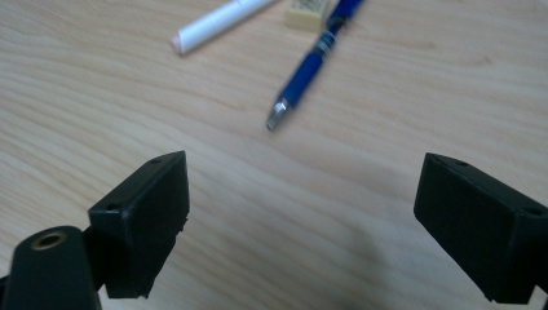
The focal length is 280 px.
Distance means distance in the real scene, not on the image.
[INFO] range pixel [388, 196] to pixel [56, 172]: 158 millimetres.
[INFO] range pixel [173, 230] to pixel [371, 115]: 115 millimetres.
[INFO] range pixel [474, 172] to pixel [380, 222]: 52 millimetres.
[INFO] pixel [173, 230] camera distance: 83 millimetres.
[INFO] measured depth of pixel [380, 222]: 122 millimetres.
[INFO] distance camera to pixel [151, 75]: 167 millimetres.
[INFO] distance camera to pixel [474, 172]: 77 millimetres.
